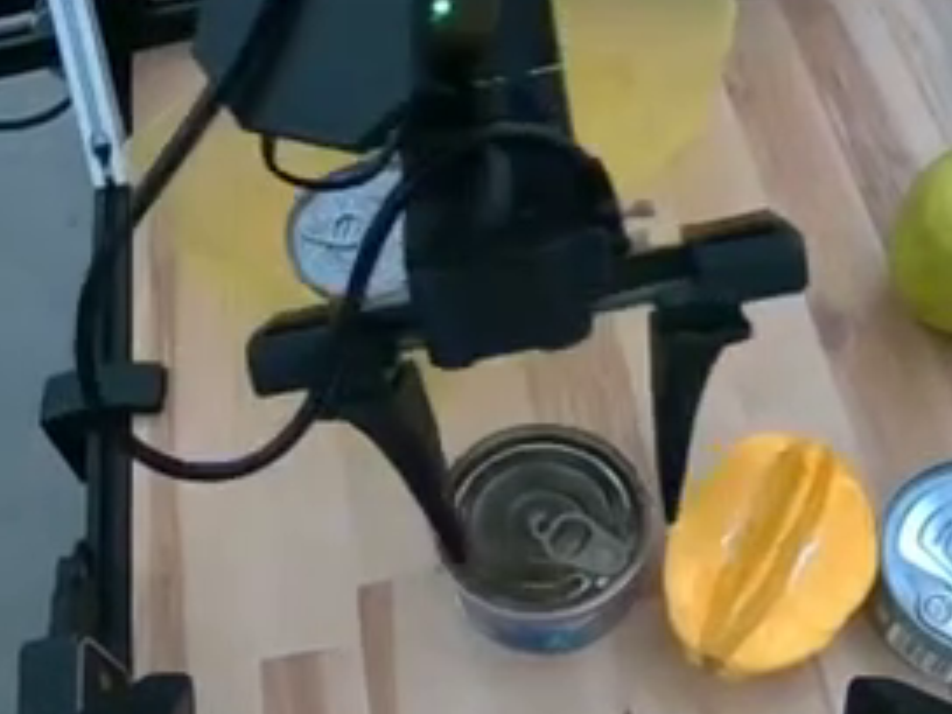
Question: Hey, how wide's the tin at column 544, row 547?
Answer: 0.070m.

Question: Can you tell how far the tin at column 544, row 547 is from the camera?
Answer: 0.431m.

